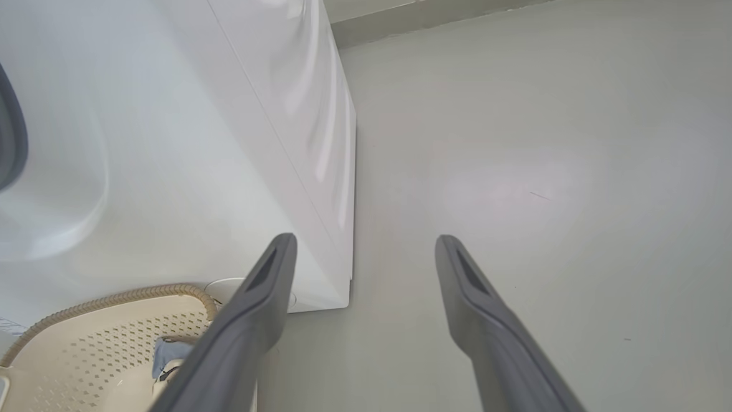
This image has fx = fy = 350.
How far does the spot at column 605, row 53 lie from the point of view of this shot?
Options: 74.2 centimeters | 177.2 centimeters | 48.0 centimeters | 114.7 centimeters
74.2 centimeters
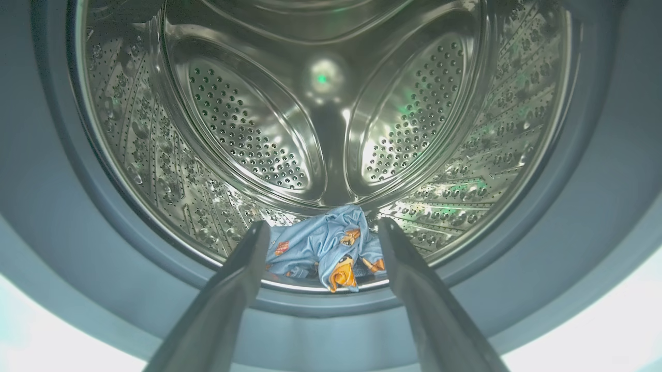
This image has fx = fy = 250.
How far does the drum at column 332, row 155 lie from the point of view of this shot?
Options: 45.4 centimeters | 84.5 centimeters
45.4 centimeters
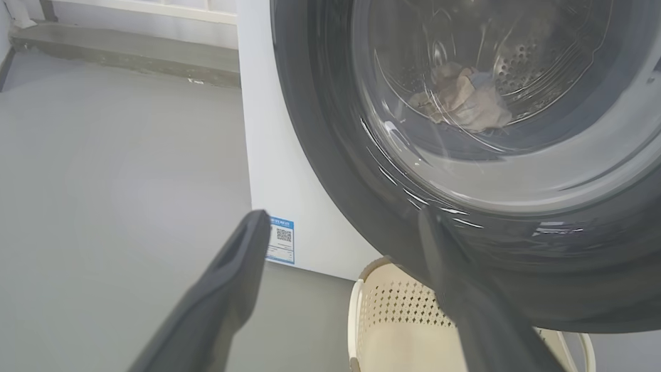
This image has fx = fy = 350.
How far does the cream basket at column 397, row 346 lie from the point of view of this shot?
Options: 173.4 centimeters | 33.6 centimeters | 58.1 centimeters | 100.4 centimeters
58.1 centimeters
